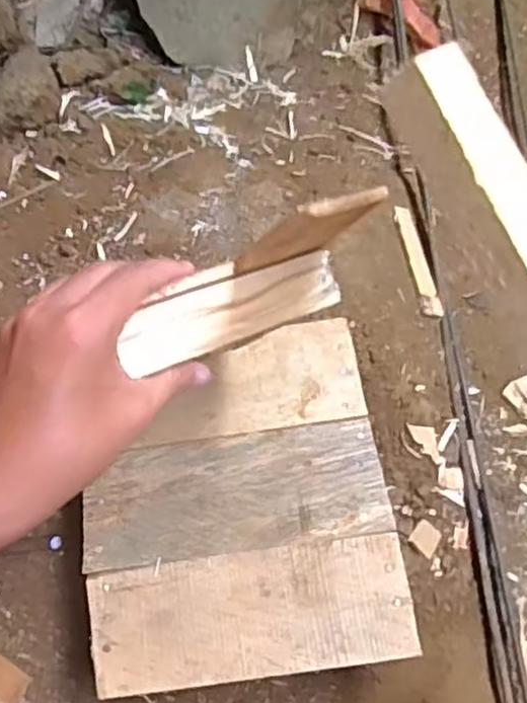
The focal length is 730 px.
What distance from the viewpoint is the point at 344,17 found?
102.8cm

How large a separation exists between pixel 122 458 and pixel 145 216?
0.983 feet

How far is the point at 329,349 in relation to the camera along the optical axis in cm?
61.3

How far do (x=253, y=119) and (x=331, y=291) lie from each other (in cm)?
52.3

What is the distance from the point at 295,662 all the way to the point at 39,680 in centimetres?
23.7

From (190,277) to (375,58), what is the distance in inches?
29.19

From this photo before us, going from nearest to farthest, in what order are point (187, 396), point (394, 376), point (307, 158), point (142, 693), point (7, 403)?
point (7, 403) → point (142, 693) → point (187, 396) → point (394, 376) → point (307, 158)

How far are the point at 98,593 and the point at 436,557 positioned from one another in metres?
0.308

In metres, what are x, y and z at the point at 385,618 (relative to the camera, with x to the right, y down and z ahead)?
(0.087, 0.192, 0.525)

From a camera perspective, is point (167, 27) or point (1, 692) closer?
point (1, 692)

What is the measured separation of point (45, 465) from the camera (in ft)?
1.084

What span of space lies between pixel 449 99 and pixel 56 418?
8.32 inches

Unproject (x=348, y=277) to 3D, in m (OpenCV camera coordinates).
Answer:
(0.086, -0.076, 0.760)

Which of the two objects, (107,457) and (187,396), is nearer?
(107,457)

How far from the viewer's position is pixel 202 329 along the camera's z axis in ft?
1.294

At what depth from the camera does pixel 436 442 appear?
0.708 meters

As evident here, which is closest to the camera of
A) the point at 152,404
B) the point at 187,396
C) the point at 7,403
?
the point at 7,403

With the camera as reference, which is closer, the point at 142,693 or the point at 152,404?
the point at 152,404

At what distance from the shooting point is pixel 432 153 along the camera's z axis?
28.0 centimetres

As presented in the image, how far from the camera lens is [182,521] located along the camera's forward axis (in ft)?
1.803

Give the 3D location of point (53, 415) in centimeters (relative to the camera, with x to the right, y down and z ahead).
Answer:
(-9.7, 3.0, 33.2)

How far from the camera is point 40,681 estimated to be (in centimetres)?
60.0

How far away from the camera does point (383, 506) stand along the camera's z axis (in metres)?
0.564
